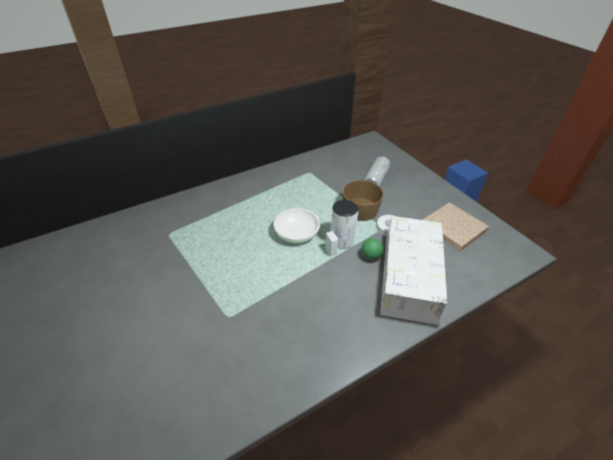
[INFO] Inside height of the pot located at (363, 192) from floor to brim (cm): 6.0cm
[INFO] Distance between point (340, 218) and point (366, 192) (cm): 24.3cm
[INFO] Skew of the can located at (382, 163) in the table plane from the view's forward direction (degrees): 24 deg
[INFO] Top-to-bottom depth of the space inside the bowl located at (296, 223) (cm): 3.5cm
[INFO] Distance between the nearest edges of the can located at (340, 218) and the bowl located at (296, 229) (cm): 3.2cm
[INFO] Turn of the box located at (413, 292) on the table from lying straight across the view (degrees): 78 deg
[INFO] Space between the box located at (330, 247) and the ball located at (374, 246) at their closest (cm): 6.1cm
